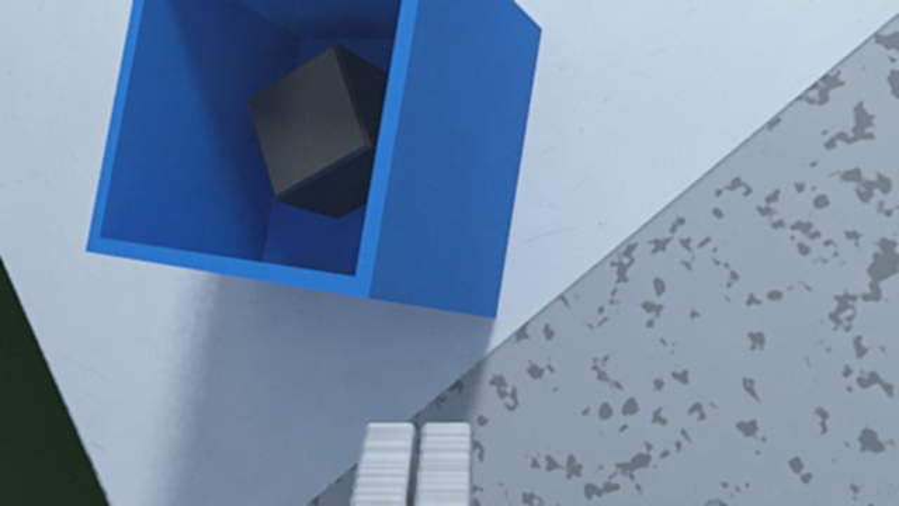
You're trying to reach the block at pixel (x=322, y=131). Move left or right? Left.
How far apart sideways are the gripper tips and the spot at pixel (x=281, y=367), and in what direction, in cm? Left 6.4 cm.
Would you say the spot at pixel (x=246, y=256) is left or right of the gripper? Left.
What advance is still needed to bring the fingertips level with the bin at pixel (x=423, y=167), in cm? Roughly 11.6 cm.
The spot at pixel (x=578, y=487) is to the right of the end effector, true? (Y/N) Y.
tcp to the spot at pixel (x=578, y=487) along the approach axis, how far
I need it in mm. Roughly 111 mm.
